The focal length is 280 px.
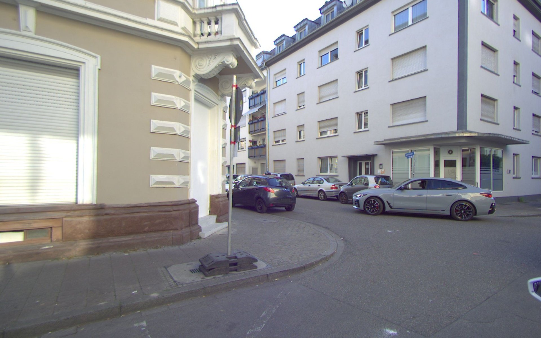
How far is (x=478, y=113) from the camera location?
15.1 meters

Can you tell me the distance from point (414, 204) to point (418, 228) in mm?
2445

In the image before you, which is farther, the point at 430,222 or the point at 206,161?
the point at 430,222

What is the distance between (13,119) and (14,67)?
0.84 meters

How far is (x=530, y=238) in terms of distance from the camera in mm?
6486

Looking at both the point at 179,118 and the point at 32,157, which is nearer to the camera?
the point at 32,157

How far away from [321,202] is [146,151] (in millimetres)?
10150

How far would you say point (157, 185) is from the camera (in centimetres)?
573

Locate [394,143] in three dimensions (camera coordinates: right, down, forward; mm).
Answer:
(7295, -1583, 16632)

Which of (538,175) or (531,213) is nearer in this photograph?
(531,213)

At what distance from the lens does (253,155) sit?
31.2m

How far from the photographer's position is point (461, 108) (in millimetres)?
13770

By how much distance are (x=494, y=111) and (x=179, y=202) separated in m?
18.2

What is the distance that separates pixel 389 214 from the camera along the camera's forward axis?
1031 centimetres

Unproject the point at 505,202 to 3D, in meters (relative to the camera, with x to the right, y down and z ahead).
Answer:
(12.26, 1.61, 14.60)

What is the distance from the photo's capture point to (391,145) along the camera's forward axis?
55.1 feet

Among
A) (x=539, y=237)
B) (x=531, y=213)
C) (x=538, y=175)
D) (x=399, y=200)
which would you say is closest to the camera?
(x=539, y=237)

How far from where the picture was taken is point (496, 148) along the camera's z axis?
16391 mm

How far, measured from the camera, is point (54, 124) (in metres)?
5.03

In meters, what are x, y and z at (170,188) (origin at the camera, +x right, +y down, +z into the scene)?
(-2.16, 0.34, 5.85)

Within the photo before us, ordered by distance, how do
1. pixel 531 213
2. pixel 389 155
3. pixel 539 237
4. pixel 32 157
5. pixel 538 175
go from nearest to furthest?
pixel 32 157 → pixel 539 237 → pixel 531 213 → pixel 389 155 → pixel 538 175

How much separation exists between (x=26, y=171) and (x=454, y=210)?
1175 centimetres

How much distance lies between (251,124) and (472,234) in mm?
25806
